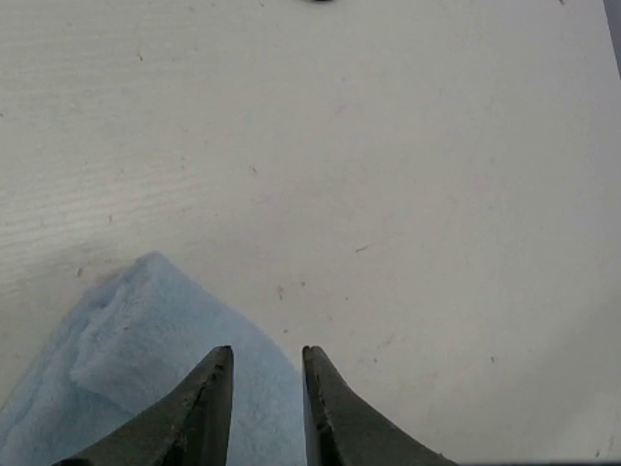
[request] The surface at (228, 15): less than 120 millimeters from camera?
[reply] No.
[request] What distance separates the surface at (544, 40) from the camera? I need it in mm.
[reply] 468
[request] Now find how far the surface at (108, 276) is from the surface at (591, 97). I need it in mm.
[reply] 474
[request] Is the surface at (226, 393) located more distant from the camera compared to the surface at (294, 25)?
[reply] No.
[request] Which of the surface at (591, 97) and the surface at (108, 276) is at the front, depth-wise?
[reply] surface at (108, 276)
